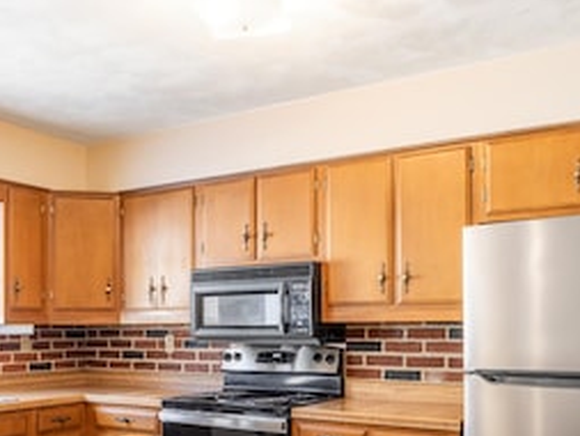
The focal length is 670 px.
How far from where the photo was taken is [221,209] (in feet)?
12.3

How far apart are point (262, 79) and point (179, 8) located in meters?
0.81

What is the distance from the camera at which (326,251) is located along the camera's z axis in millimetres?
3449

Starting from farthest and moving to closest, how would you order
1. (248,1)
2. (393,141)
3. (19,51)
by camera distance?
(393,141)
(19,51)
(248,1)

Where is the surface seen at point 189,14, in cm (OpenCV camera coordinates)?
(-39, -74, 264)

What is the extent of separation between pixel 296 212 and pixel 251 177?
0.34 metres

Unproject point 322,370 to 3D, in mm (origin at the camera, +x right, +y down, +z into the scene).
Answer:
(165, 825, 3563)

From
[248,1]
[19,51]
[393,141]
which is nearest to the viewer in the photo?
[248,1]

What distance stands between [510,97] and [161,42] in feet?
4.98

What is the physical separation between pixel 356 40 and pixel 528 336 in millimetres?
1360

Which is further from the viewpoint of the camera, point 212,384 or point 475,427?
point 212,384

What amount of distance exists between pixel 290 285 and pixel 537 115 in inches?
52.3

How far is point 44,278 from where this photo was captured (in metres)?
3.86

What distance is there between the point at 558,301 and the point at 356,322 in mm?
1080

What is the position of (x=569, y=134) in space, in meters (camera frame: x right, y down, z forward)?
(1.14, -0.32, 3.03)

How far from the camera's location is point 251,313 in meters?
3.51

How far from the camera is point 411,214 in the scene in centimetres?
326

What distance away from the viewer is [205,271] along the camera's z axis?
370cm

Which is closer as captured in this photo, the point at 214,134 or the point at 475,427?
the point at 475,427

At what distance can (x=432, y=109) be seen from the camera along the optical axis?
333 centimetres

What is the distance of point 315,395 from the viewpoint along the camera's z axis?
11.4 feet

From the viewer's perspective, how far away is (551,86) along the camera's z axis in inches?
122

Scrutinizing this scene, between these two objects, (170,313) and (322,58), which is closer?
(322,58)
